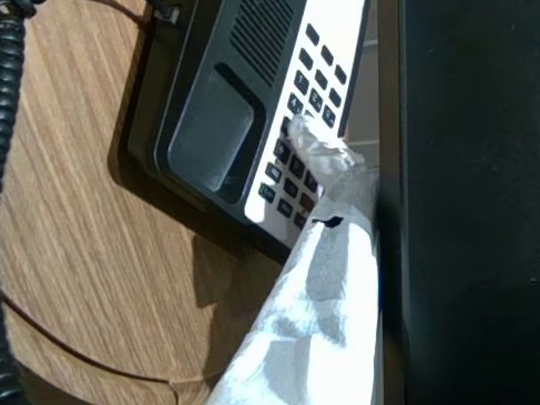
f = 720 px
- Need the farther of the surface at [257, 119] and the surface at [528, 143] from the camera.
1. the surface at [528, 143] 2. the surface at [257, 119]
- 2
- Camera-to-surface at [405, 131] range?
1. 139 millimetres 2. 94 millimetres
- 2
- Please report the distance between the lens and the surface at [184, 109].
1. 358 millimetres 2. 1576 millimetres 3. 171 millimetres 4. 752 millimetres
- 1
